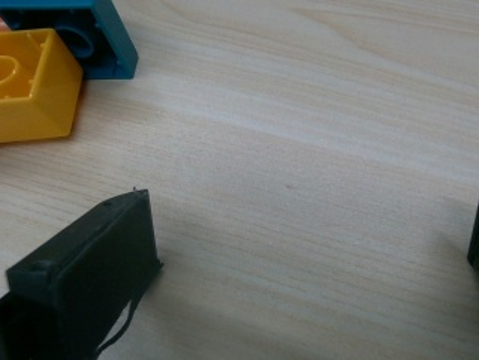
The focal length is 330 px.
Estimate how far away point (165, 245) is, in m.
0.098
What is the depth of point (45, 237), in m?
0.099
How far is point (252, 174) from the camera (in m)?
0.109
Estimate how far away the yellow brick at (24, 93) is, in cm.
10.8
